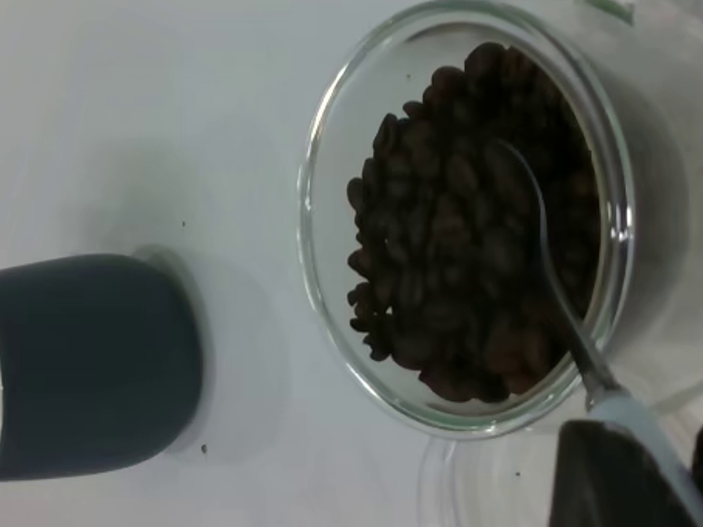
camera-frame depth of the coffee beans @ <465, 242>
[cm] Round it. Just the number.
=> 19
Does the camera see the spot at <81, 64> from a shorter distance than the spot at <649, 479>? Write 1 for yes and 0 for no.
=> 0
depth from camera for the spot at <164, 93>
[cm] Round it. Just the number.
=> 40
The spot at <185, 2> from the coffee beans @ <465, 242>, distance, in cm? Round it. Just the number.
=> 24
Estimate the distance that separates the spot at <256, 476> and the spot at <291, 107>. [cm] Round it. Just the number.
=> 15
